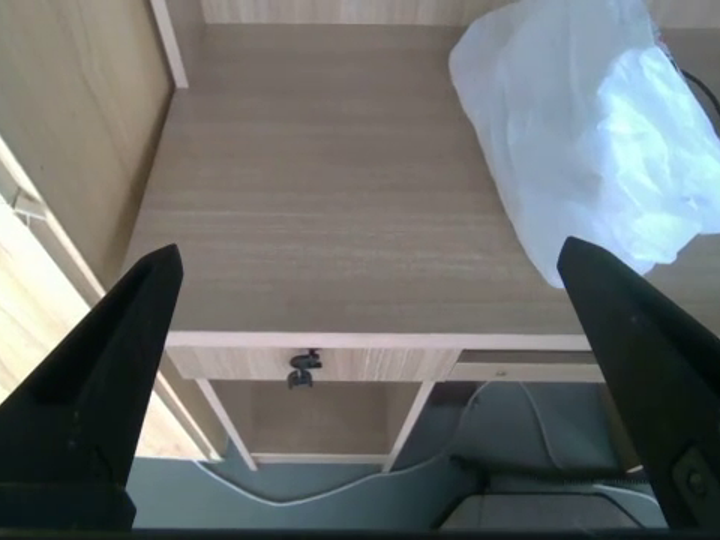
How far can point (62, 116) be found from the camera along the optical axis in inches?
14.55

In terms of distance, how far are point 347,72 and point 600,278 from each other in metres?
0.566

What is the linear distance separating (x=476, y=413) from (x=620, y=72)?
90.2 centimetres

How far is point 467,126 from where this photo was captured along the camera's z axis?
0.576m

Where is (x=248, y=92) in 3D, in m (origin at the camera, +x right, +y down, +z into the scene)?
(-0.134, -0.211, 0.584)

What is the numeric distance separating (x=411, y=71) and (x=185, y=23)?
27.6cm

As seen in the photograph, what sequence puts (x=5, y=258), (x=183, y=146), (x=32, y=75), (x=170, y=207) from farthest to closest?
(x=183, y=146) → (x=170, y=207) → (x=5, y=258) → (x=32, y=75)

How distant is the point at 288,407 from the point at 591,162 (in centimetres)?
75.3

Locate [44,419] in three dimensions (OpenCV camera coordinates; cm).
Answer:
(-5.0, 2.3, 7.3)

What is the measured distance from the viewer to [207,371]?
50.8 cm

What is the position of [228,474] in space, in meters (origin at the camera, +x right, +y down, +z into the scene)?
(-0.273, 0.426, 0.996)

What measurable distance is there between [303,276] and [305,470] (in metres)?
0.708

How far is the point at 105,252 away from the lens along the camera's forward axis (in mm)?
449

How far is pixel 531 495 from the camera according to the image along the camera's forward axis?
1.022 meters

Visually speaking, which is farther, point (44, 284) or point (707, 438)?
point (44, 284)

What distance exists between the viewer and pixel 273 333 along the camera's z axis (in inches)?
16.06

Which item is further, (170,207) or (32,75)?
(170,207)

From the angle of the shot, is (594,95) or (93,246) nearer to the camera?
(594,95)

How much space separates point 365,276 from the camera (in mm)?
447

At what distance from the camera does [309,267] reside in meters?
0.448

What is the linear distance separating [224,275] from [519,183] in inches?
10.61

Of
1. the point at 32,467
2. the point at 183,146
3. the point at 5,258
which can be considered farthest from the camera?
the point at 183,146

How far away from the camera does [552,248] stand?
16.71 inches
